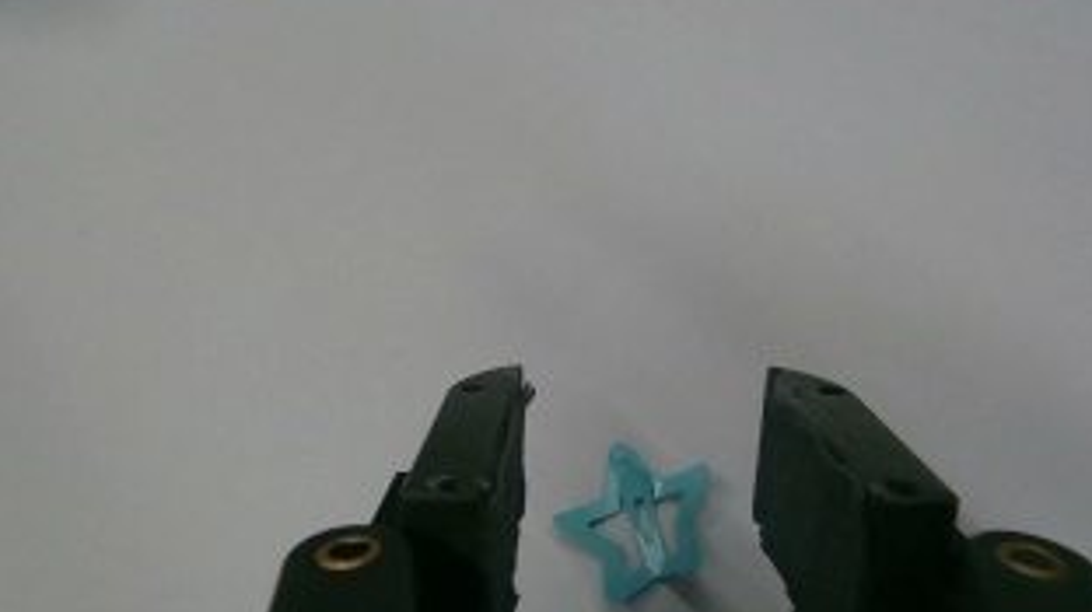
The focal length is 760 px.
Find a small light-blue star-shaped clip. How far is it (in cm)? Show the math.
Pixel: (635, 491)
Endpoints: (602, 488), (697, 565)
Apparent span = sqrt((697 - 602)**2 + (565 - 488)**2) = 122 px
Physical span ~ 2.2 cm
Depth = focal length * physical span / apparent span = 760 * 2.2 / 122 = 13.7 cm
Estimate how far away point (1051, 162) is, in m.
0.159
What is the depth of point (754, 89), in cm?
18.4
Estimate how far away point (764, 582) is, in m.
0.127
